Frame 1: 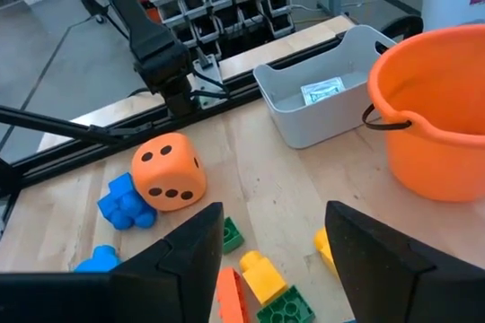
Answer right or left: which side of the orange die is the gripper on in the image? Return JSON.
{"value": "right"}

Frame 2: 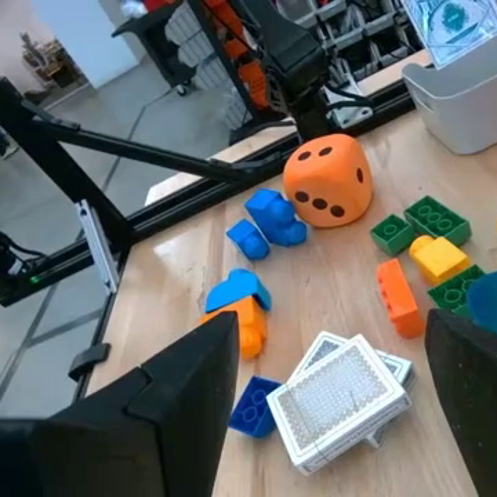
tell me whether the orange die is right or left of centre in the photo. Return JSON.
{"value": "right"}

